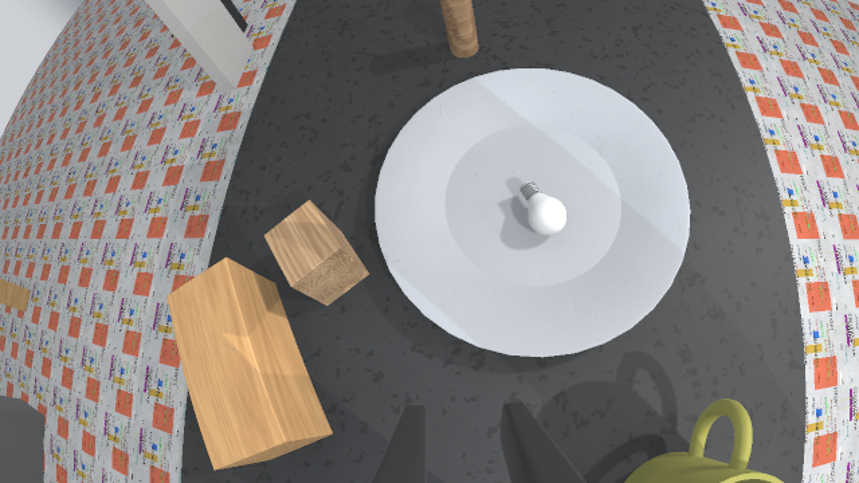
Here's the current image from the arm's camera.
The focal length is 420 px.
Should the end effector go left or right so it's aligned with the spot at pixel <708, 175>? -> right
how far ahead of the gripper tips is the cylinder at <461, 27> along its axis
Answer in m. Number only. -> 0.244
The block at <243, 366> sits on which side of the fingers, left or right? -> left
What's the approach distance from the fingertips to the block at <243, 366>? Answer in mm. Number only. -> 104
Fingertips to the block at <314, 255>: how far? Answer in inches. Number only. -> 6.5
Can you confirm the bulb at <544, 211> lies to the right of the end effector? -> yes
